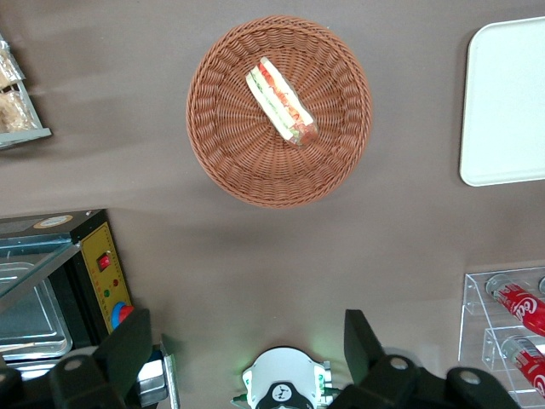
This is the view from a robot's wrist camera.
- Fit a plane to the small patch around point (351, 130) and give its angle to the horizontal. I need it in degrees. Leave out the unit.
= 59
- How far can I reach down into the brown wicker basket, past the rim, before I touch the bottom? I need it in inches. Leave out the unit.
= 1.9
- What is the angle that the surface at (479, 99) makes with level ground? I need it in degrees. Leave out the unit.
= 0
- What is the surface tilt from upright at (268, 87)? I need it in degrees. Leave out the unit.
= 42
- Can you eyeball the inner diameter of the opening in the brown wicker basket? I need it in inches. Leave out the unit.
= 10.8
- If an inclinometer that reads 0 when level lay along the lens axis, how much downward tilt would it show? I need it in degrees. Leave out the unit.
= 71
